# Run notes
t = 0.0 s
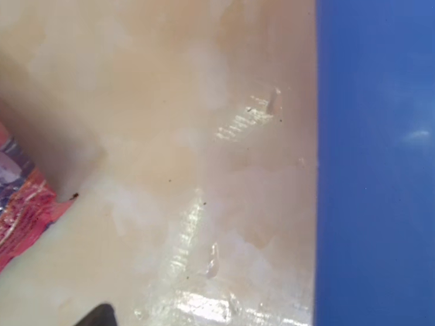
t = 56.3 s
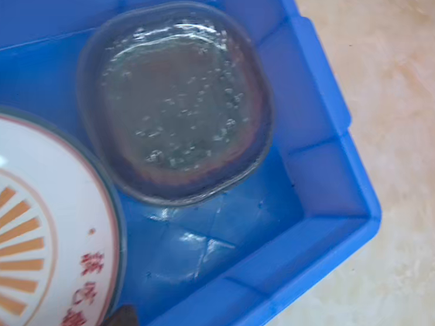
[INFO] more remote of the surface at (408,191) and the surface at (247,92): surface at (408,191)
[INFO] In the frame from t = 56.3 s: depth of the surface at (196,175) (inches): 13.0
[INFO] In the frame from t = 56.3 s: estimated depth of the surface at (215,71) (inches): 13.6
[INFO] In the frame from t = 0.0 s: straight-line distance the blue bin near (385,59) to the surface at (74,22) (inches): 5.4
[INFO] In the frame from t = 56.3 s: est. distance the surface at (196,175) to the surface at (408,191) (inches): 9.8
